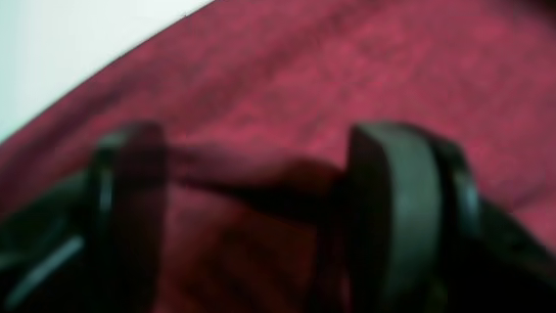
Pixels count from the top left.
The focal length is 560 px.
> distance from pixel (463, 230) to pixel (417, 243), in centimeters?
0.7cm
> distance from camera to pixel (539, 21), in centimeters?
16.0cm
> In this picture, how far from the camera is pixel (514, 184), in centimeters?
13.6cm
